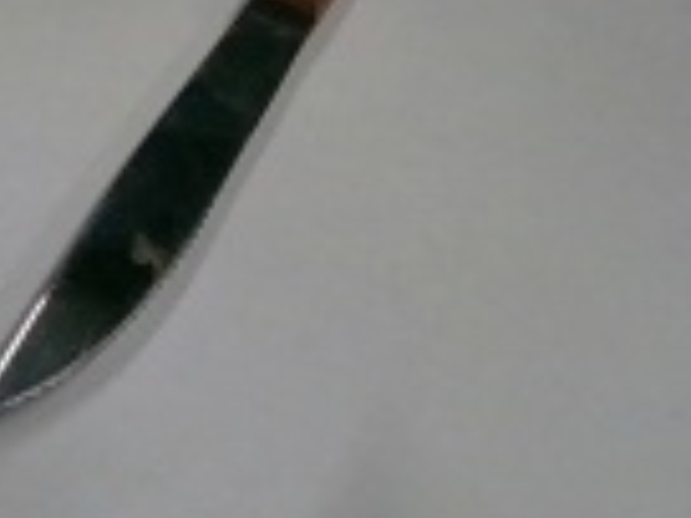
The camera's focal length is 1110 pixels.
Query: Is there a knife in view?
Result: Yes
